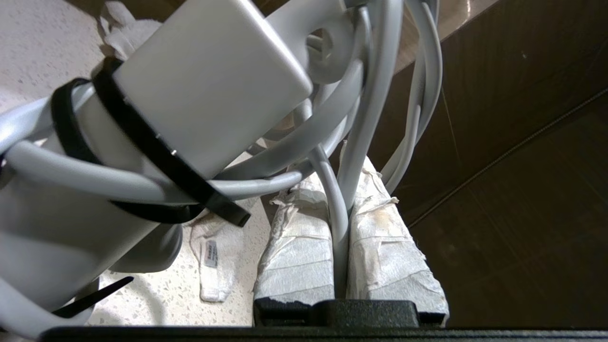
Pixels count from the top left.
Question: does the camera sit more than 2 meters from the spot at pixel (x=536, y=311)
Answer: No

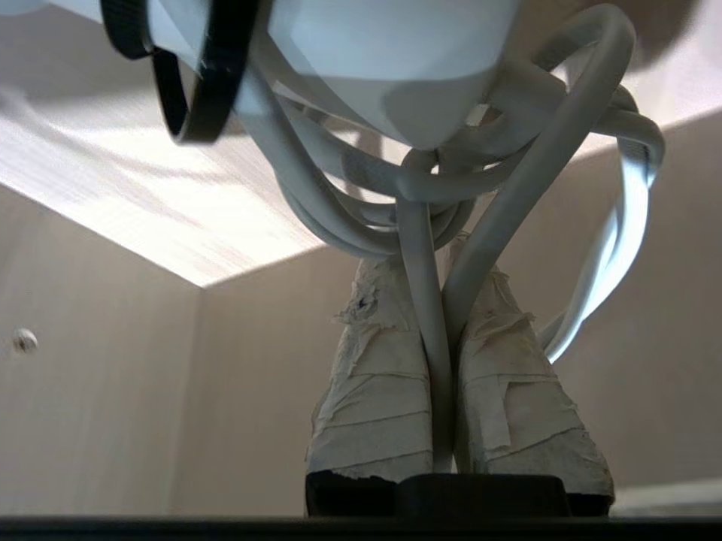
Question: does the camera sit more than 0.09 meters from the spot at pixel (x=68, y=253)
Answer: Yes

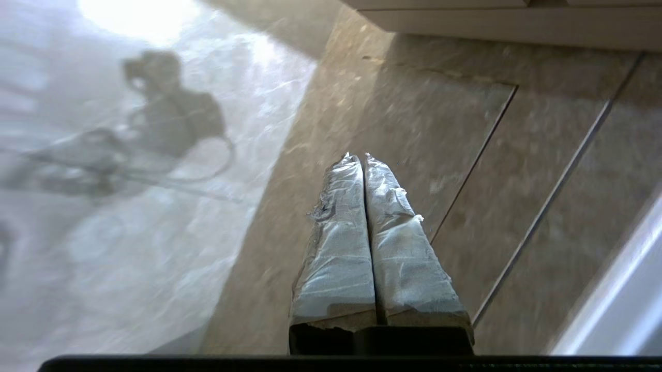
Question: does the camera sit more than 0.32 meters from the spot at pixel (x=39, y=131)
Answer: Yes

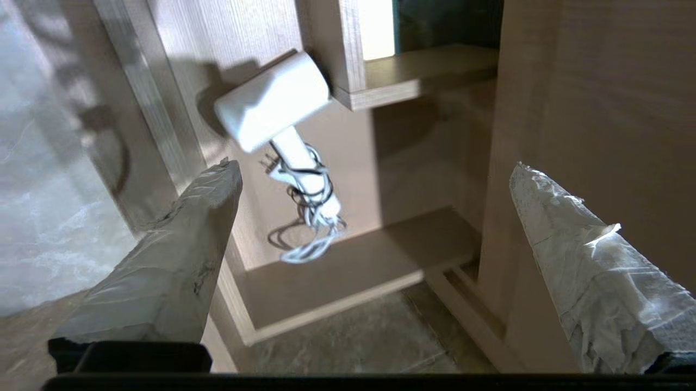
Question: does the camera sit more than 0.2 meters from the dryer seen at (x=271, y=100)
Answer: Yes

